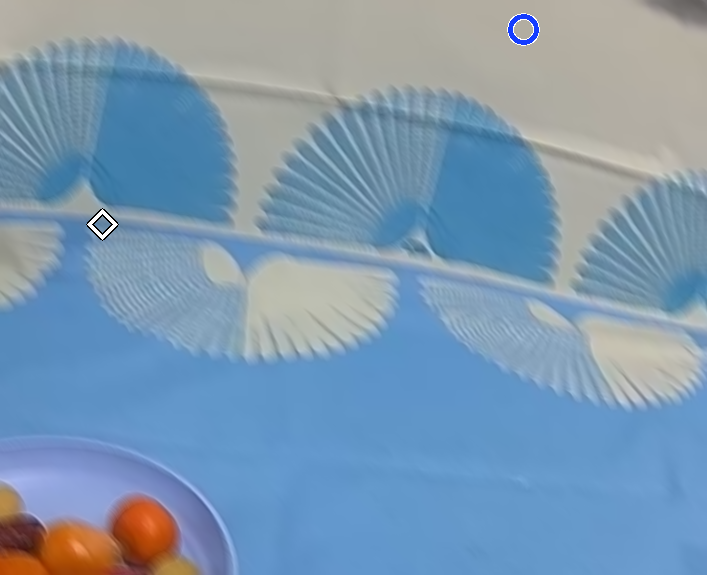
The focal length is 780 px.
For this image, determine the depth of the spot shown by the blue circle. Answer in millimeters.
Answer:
686 millimeters
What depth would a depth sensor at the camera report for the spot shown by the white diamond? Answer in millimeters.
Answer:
685 millimeters
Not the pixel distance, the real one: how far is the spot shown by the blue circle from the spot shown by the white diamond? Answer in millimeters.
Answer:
424 millimeters
